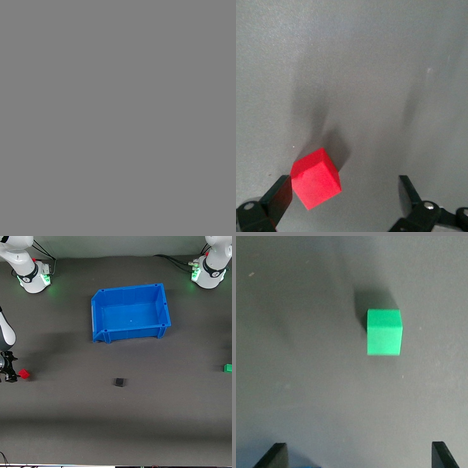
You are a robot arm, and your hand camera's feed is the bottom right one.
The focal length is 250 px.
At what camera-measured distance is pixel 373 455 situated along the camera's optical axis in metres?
0.456

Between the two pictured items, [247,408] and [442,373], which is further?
[247,408]

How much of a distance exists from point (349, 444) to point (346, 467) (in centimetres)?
9.0

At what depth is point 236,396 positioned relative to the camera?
36.5cm

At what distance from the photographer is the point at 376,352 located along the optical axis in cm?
25.7

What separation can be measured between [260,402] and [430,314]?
27.0 centimetres

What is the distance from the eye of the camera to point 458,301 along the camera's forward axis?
250 mm

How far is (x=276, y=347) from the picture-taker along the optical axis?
0.304 m

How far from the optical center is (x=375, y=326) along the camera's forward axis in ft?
0.782

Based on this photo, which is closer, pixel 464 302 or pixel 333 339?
pixel 464 302

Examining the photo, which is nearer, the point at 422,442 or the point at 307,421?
the point at 307,421

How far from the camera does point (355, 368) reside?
0.318 meters

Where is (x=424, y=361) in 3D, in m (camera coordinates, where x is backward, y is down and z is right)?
(-0.304, 0.013, 0.092)

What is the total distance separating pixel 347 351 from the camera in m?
0.302

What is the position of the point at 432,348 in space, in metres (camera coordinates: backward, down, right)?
(-0.291, -0.004, 0.098)

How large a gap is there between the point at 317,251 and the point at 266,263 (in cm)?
4.9

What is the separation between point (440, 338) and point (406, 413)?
0.480 feet

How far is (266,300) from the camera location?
265mm

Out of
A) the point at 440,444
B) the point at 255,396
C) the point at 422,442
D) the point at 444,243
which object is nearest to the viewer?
the point at 440,444

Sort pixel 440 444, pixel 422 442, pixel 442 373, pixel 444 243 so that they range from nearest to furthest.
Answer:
pixel 440 444, pixel 444 243, pixel 442 373, pixel 422 442

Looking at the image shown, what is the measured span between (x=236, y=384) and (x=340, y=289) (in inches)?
8.11

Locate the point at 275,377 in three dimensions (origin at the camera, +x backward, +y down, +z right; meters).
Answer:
(-0.336, 0.035, -0.101)

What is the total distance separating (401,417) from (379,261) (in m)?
0.244
